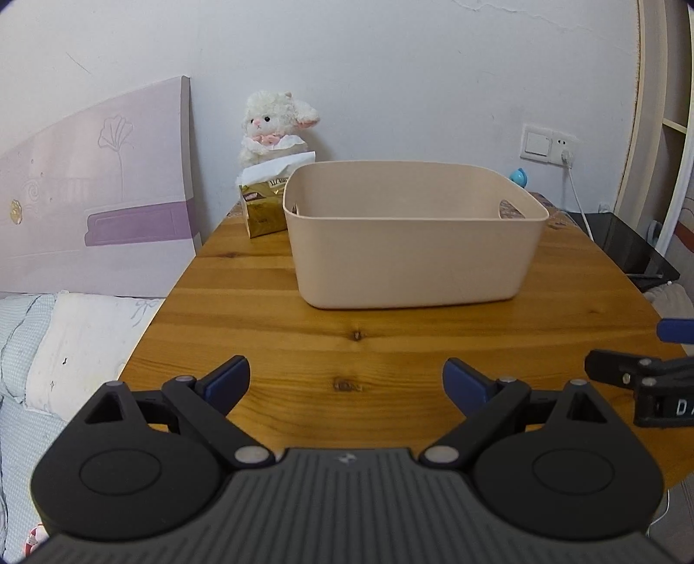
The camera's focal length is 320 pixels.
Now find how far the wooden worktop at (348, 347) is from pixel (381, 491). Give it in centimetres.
Roughly 27.0 centimetres.

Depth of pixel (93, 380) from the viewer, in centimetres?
Roughly 55.9 centimetres.

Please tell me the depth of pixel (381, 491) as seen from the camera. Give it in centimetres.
Roughly 5.0 centimetres.

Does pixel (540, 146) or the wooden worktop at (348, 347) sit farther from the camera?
Pixel (540, 146).

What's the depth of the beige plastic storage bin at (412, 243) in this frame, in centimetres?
Roughly 29.3 centimetres.

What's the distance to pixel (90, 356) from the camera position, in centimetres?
Roughly 60.4 centimetres.

